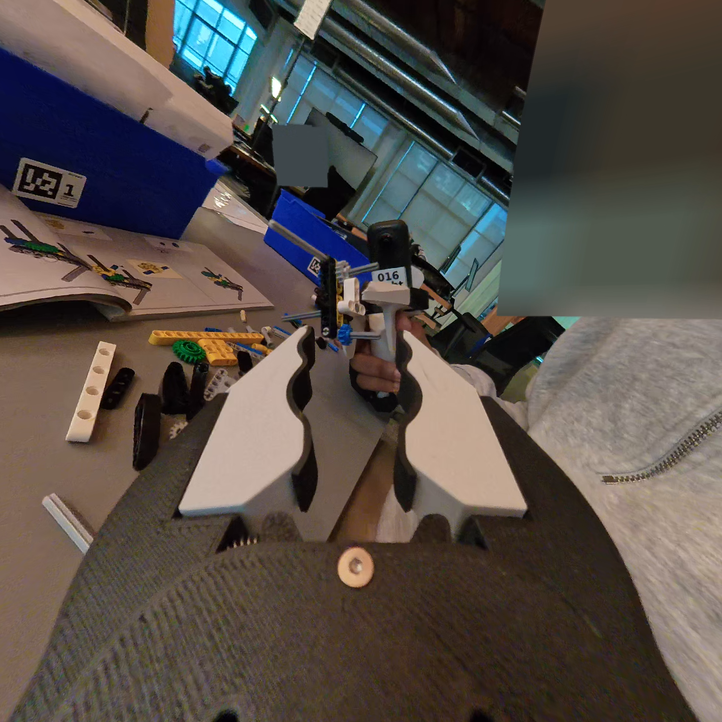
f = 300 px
camera-to-white beam @ [91, 390] distance ... 156 mm.
less depth (the grey table @ [39, 488] vs the grey hoodie @ [625, 430]) ... The grey table.
the grey table @ [39, 488]–the spot at pixel [672, 419] distance ... 310 mm.
farther item, the spot at pixel [428, 106] vs the open instruction booklet @ [117, 273] ... The spot at pixel [428, 106].
